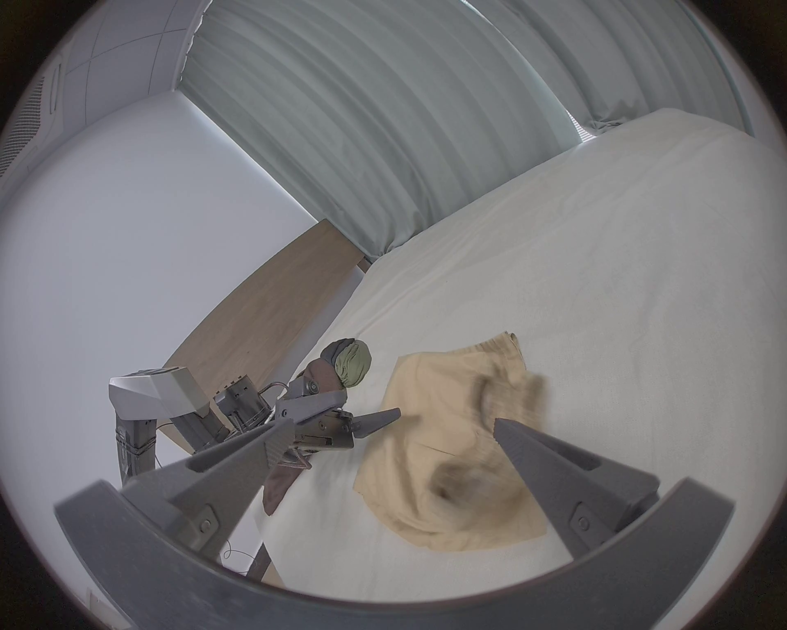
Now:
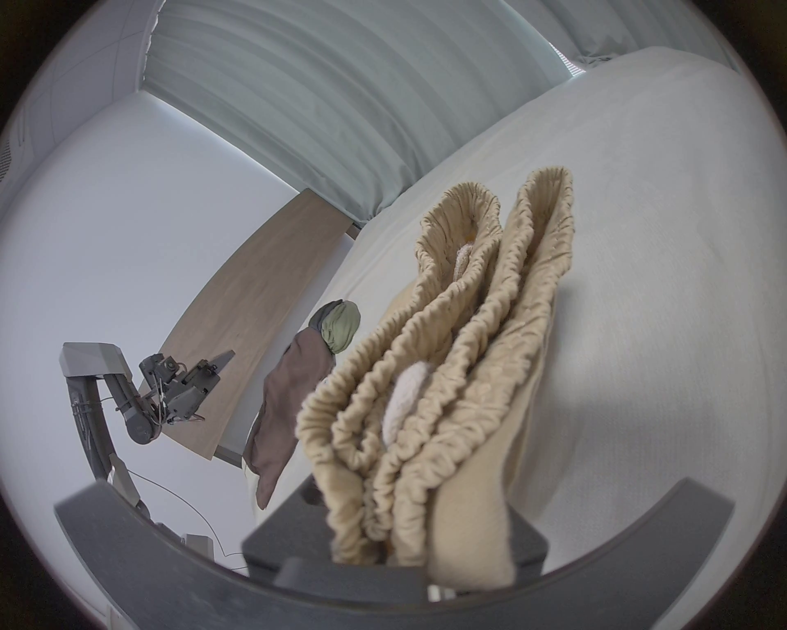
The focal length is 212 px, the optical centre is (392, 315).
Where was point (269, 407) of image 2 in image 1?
hidden
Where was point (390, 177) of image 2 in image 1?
[403, 220]
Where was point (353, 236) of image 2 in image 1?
[363, 269]
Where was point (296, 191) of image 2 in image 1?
[315, 220]
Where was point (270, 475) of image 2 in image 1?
[280, 487]
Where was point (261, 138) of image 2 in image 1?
[288, 165]
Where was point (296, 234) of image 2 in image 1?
[311, 263]
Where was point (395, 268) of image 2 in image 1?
[405, 321]
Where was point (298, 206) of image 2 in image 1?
[315, 236]
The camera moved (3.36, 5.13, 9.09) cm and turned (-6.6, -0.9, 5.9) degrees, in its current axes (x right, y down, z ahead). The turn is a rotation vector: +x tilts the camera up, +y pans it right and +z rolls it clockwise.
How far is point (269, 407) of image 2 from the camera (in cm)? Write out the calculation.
In image 1: hidden, so can't triangulate
Estimated depth ≈ 43.1 cm
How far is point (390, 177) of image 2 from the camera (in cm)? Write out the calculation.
In image 1: (403, 220)
Lens distortion: too large to triangulate
Estimated depth ≈ 106.1 cm
